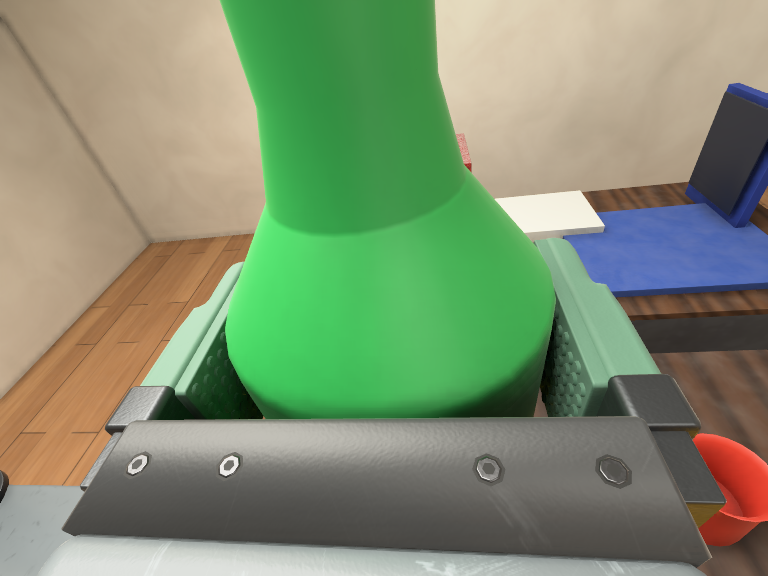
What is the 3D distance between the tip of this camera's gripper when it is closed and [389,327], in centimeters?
6.2

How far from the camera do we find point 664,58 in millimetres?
1817

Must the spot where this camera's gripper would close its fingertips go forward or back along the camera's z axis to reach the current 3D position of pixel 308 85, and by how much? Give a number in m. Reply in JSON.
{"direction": "back", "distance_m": 0.073}

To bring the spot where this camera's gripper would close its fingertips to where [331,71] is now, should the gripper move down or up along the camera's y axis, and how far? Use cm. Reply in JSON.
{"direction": "up", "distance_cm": 3.5}

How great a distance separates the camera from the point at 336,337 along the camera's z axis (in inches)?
2.81

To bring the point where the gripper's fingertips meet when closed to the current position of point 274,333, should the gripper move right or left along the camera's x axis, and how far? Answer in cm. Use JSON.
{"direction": "left", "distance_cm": 2.7}

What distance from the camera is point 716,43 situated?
176.4 cm

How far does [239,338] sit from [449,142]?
0.063m

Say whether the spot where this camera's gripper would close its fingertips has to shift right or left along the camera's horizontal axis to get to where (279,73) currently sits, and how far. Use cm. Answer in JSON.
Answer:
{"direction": "left", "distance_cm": 2.0}

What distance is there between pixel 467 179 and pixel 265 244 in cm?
4.6

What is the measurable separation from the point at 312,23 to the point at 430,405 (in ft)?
0.214

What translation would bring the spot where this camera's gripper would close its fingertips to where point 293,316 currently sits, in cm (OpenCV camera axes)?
(-2.2, 0.4, -5.7)

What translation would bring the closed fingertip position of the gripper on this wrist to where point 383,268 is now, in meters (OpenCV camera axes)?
(-0.004, -0.006, -0.062)

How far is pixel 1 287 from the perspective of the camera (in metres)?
1.832

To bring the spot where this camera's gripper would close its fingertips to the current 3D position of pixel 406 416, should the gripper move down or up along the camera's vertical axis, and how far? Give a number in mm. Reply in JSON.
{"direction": "down", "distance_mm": 22}

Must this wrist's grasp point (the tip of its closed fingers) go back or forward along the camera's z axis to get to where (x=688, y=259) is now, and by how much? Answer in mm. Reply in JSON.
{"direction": "forward", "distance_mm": 807}

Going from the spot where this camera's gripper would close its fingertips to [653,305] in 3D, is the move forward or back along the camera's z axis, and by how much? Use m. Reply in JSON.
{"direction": "forward", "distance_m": 0.742}

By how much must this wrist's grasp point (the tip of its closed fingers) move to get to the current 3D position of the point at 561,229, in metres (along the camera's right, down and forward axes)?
(0.509, -0.171, 0.947)

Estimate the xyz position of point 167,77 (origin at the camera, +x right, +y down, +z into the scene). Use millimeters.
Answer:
(-1182, -1149, 2036)

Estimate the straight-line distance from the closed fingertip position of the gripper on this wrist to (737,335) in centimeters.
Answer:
112.1
